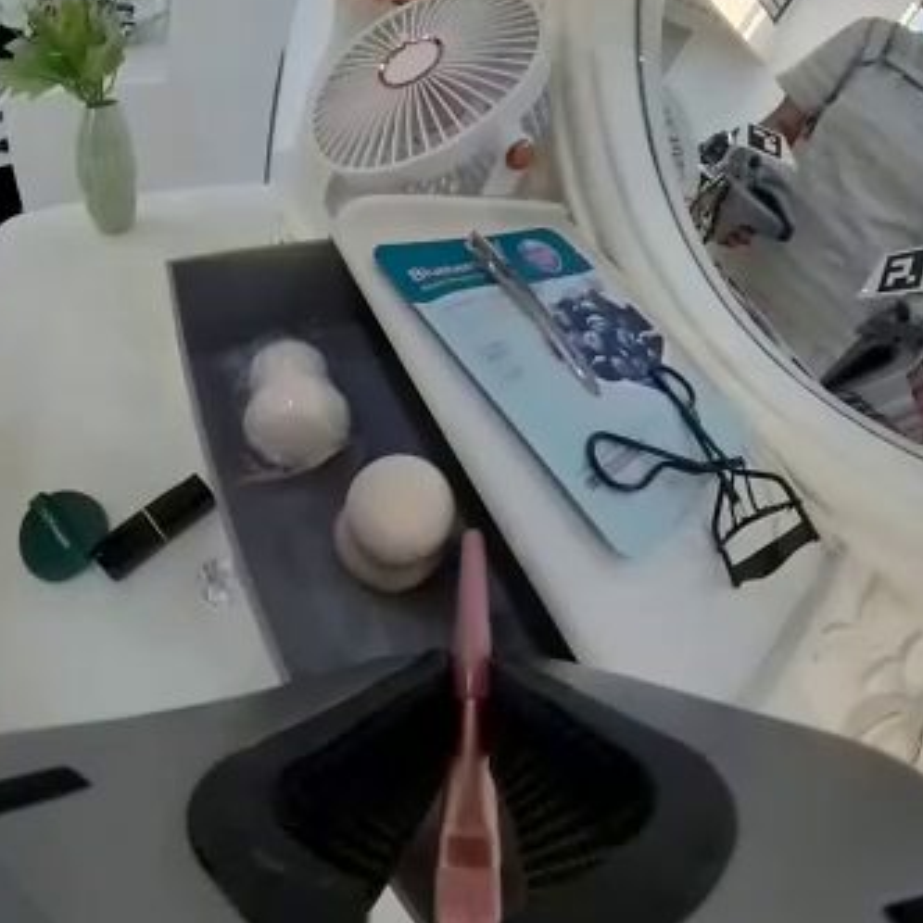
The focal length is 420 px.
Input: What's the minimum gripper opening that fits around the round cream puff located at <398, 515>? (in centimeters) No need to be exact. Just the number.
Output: 3
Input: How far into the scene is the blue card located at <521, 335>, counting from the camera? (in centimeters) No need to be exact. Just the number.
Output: 15
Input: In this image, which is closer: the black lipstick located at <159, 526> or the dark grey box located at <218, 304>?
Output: dark grey box
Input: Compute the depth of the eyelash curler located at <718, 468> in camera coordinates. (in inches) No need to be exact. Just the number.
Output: 6
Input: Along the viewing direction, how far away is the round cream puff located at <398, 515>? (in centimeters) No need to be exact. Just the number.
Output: 12
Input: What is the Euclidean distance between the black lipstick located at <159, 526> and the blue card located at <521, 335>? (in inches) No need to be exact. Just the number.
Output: 8
